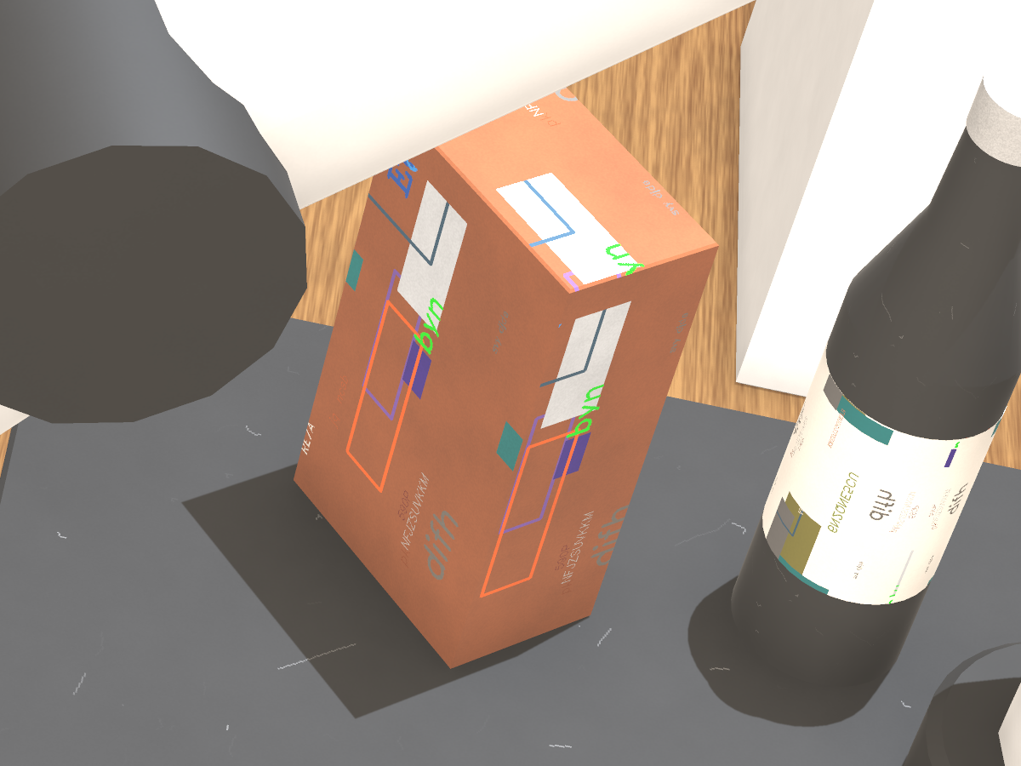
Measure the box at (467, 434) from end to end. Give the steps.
Actual span ≈ 17.9 cm
Edge pixels: (405, 614), (582, 105)
Span in pixels = sqrt((582 - 405)^2 + (614 - 105)^2) = 539 px
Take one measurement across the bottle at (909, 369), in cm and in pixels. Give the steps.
Actual span ≈ 5.9 cm
Edge pixels: (828, 338), (1006, 407)
Span in pixels = sqrt((1006 - 828)^2 + (407 - 338)^2) = 191 px
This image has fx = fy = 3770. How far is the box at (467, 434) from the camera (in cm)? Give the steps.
Distance from the camera = focal length * actual span / span in pixels = 3770 * 17.9 / 539 = 125.2 cm
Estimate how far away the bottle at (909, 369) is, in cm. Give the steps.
Distance from the camera = focal length * actual span / span in pixels = 3770 * 5.9 / 191 = 116.5 cm
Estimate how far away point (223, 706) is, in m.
1.18
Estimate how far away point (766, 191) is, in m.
2.78
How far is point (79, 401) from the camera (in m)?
0.85
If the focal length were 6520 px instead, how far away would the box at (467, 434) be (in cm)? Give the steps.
Distance from the camera = focal length * actual span / span in pixels = 6520 * 17.9 / 539 = 216.5 cm
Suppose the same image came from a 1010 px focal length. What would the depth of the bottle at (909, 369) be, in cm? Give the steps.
Distance from the camera = focal length * actual span / span in pixels = 1010 * 5.9 / 191 = 31.2 cm
